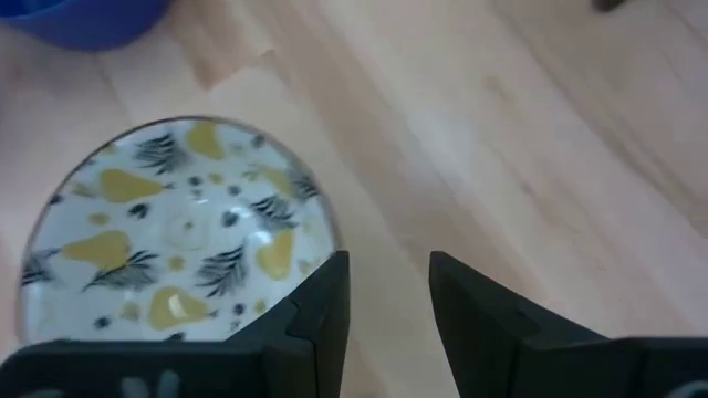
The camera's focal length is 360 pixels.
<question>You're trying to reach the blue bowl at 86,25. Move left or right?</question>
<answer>From what I can see, left.</answer>
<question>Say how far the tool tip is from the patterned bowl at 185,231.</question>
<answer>It's 110 mm.</answer>
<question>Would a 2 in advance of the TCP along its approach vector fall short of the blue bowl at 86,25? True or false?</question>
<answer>True.</answer>
